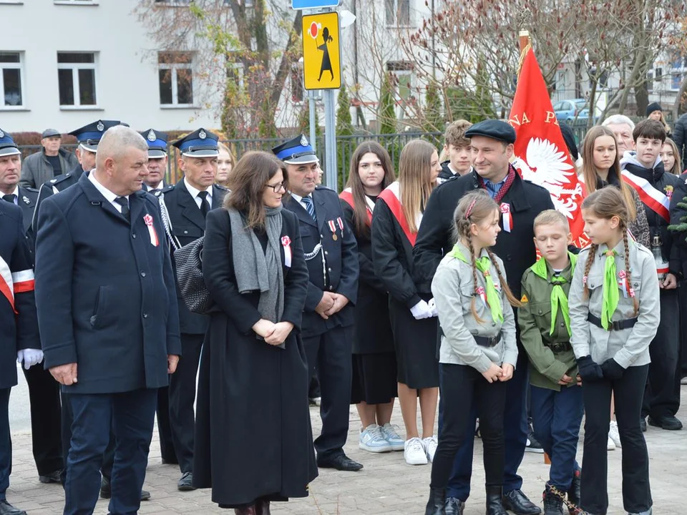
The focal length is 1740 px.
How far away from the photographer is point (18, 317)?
34.3ft

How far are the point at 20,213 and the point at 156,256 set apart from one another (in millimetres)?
1753

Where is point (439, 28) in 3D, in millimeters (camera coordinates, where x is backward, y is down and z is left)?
(-25448, -3340, -1396)

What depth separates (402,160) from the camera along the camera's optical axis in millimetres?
12209

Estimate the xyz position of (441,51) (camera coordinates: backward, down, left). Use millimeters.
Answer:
(-26200, -3094, -1469)

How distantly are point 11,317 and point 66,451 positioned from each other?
1114 mm

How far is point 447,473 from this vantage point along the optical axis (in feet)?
31.6

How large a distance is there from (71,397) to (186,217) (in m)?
2.71

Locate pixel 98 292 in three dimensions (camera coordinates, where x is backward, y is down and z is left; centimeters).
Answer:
(-893, 18, 126)

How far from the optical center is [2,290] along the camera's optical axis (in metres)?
10.3

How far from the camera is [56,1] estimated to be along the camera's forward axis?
59483 millimetres

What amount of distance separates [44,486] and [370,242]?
303 cm

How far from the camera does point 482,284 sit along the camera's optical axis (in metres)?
9.55

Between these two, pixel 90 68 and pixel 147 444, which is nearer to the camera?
pixel 147 444

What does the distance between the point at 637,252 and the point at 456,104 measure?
17.2 meters

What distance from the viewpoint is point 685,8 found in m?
28.5

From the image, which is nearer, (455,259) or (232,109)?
(455,259)

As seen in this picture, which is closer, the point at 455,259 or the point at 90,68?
the point at 455,259

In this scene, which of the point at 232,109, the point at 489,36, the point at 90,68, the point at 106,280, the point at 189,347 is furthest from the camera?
the point at 90,68

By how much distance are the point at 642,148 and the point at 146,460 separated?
212 inches

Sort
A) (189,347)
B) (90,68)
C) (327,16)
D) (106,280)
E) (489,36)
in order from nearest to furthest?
1. (106,280)
2. (189,347)
3. (327,16)
4. (489,36)
5. (90,68)

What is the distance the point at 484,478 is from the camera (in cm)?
1089

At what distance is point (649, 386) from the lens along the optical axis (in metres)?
13.5
